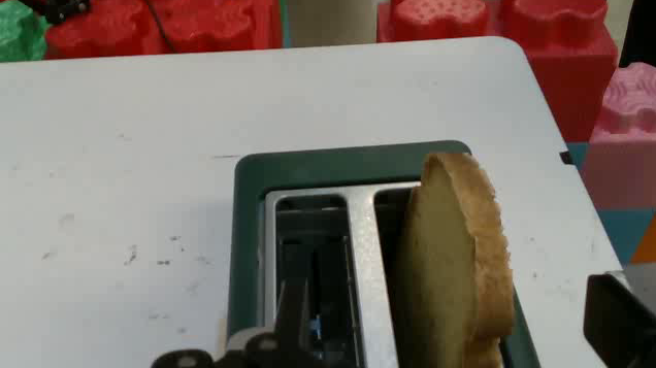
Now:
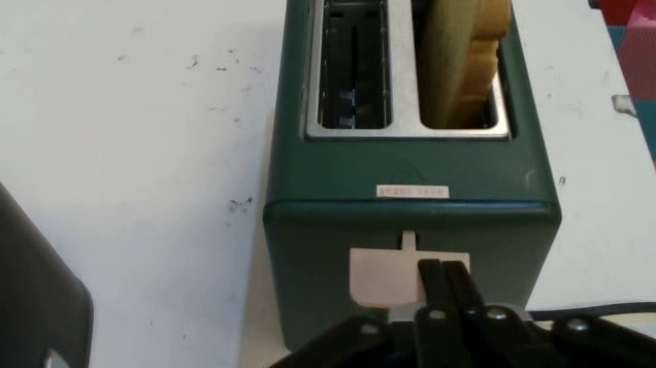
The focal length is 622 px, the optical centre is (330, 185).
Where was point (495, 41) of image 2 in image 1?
[497, 338]
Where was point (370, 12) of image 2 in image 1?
[332, 238]
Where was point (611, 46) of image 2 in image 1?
[592, 209]
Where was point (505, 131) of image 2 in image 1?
out of view
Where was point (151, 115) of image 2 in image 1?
[80, 332]
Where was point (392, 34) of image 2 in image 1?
[362, 300]
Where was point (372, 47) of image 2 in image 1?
[337, 271]
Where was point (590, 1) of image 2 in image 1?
[562, 155]
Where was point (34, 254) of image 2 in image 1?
out of view
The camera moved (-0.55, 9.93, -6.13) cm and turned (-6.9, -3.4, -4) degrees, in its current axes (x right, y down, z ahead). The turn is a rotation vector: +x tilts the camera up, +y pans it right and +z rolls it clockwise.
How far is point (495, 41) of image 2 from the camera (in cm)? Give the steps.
Match in image 1: (497, 338)
Lens distortion: small
With the camera's turn undone = (497, 338) rotated by (6.9, 3.4, 4) degrees = (524, 275)
Parallax in y = 275 - 41 = 234 px
Pixels from centre = 275 - 185 = 90 px
Depth = (focal length * move down - pixels from centre * move ahead) / parallax = (622 * 9.93 - 90 * (-6.13)) / 234 = (6176.46 - (-551.7)) / 234 = 6728.16 / 234 = 28.8 cm
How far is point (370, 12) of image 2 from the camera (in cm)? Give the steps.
Match in image 1: (332, 238)
Lens distortion: small
With the camera's turn undone = (332, 238) rotated by (6.9, 3.4, 4) degrees = (368, 164)
Parallax in y = 164 - 12 = 152 px
Pixels from centre = 164 - 185 = -21 px
Depth = (focal length * move down - pixels from centre * move ahead) / parallax = (622 * 9.93 - (-21) * (-6.13)) / 152 = (6176.46 - 128.73) / 152 = 6047.73 / 152 = 39.8 cm
